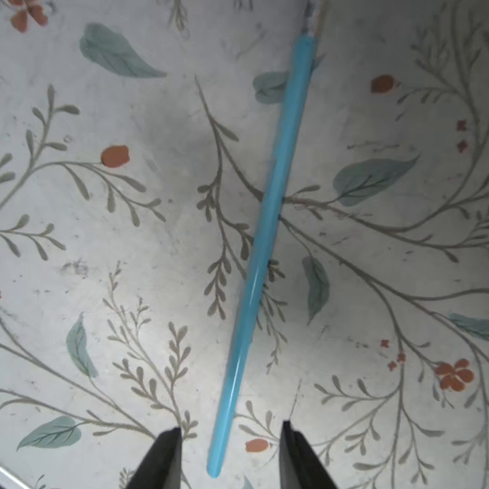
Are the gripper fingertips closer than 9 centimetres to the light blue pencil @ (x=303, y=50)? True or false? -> false
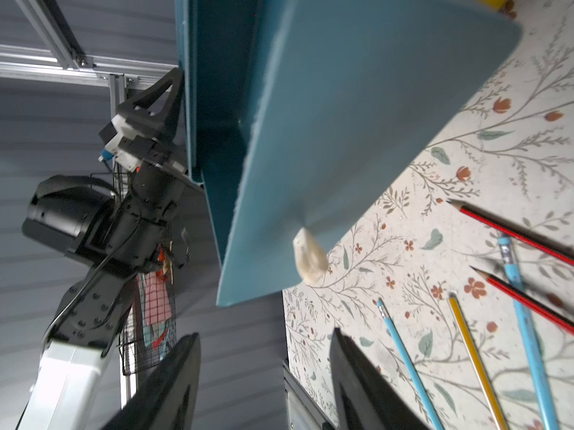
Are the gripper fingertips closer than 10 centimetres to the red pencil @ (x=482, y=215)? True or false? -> false
